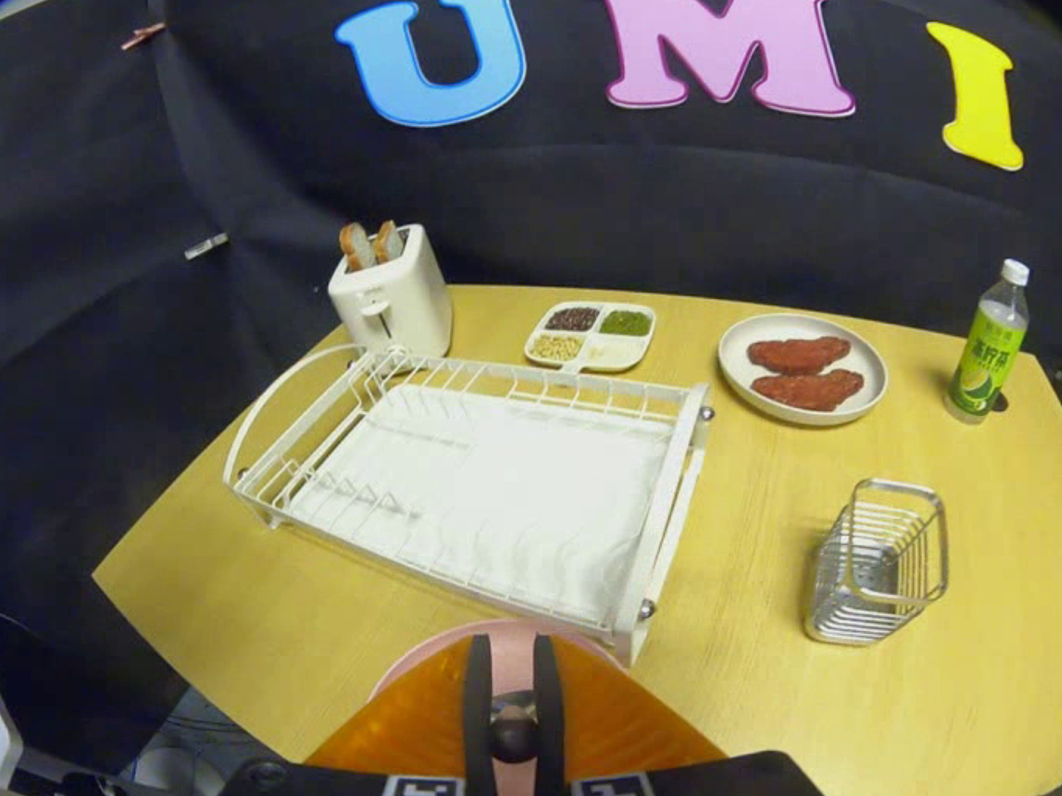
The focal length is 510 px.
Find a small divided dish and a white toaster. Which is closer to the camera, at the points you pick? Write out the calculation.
Small divided dish: at (592, 335), depth ≈ 64.6 cm
White toaster: at (391, 293), depth ≈ 57.4 cm
Depths: 57.4 < 64.6
Closer to the camera: white toaster
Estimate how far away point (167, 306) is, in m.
0.81
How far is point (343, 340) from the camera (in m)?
0.79
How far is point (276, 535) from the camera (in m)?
0.50
